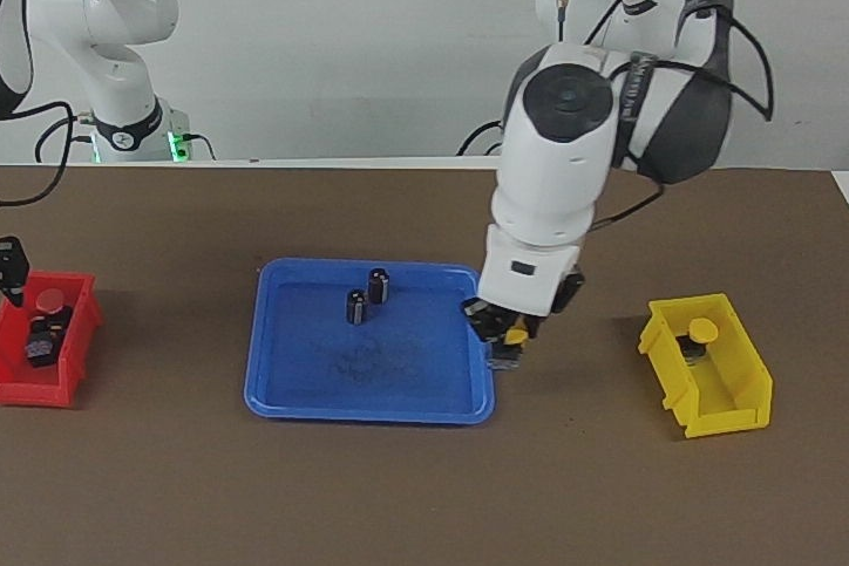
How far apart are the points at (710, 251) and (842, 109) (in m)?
1.25
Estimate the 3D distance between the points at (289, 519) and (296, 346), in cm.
25.1
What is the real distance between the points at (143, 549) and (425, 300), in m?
0.52
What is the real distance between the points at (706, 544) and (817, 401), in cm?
29.3
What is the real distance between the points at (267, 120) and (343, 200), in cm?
83.7
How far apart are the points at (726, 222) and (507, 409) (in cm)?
53.5
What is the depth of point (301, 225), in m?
1.17
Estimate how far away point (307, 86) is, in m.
1.86
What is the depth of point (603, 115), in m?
0.54
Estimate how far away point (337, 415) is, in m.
0.96
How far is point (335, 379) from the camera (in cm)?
100.1
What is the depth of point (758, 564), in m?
0.86
